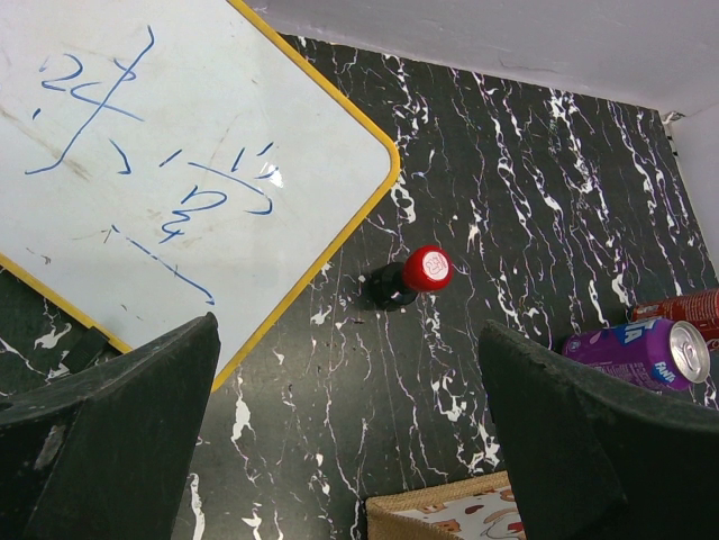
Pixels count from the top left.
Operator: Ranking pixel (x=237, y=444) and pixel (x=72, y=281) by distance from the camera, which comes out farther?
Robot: pixel (x=237, y=444)
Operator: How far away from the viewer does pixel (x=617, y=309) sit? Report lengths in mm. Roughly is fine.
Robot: 532
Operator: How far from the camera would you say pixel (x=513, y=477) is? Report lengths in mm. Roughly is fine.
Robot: 113
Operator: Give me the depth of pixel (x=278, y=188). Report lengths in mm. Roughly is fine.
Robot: 267
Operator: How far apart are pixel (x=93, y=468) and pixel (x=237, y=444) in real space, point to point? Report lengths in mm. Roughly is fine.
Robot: 250
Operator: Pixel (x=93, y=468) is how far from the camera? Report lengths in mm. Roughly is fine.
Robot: 81
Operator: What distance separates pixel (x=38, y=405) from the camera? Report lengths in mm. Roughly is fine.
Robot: 73
